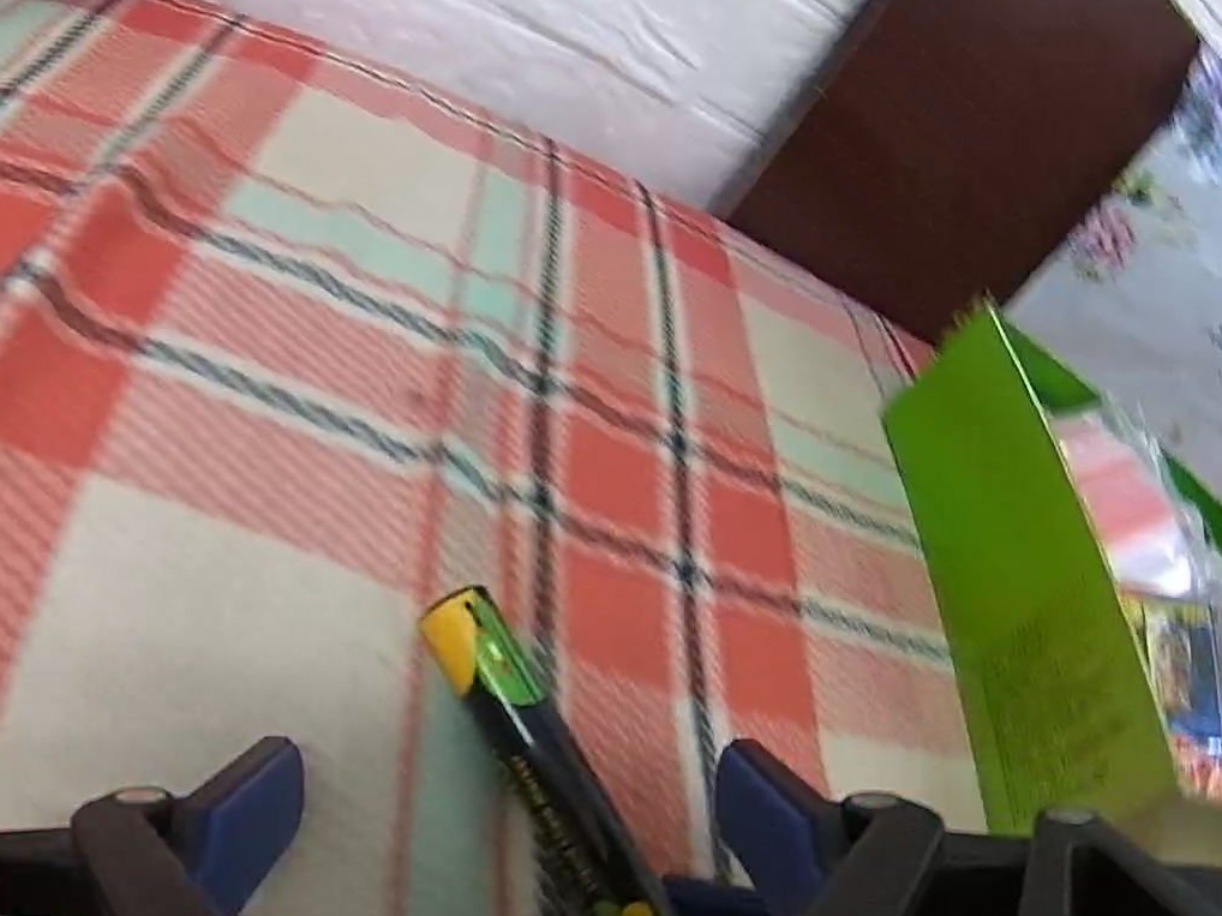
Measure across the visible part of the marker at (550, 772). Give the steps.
Real size ≈ 1.4 cm
Edges: (518, 792), (582, 754)
Size in the image = √((582 − 518)² + (792 − 754)²) = 74 px
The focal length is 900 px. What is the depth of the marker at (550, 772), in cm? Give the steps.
Distance = focal length × real size ÷ size in the image = 900 × 1.4 ÷ 74 = 17.0 cm
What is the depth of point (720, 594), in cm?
24.4
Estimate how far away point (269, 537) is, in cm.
18.5
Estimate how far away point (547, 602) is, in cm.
21.2
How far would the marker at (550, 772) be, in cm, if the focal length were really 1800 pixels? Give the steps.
Distance = focal length × real size ÷ size in the image = 1800 × 1.4 ÷ 74 = 34.1 cm
